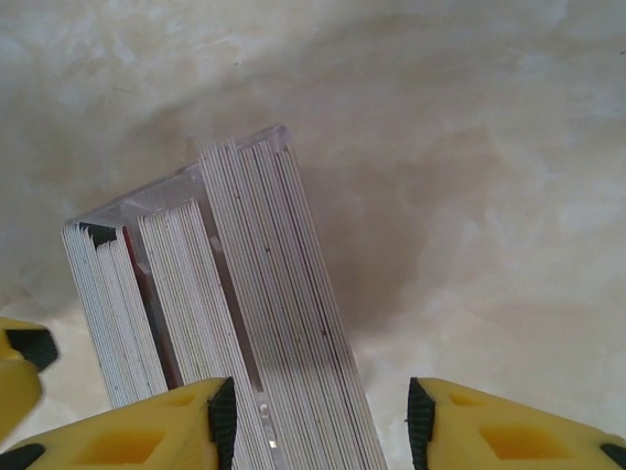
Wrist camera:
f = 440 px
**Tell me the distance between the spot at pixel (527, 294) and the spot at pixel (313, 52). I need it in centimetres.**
12.7 cm

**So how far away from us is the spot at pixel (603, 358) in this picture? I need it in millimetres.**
154 mm

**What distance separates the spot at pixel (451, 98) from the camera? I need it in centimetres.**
16.4 cm

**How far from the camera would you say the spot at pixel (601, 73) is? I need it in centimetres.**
14.9 cm

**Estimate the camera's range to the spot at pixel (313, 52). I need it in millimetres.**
178 mm

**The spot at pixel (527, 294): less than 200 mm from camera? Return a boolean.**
True

